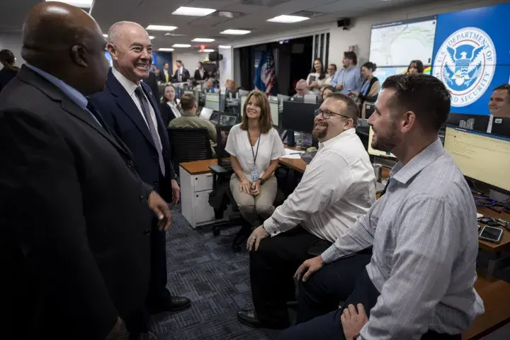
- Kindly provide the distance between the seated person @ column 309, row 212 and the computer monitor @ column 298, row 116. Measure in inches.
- 62.6 inches
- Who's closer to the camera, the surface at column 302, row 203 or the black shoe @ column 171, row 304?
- the surface at column 302, row 203
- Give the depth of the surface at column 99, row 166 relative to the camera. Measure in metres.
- 1.177 metres
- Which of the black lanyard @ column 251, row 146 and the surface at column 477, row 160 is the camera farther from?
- the black lanyard @ column 251, row 146
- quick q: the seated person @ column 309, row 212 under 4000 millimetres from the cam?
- yes
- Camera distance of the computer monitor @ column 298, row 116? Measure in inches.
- 131.2 inches
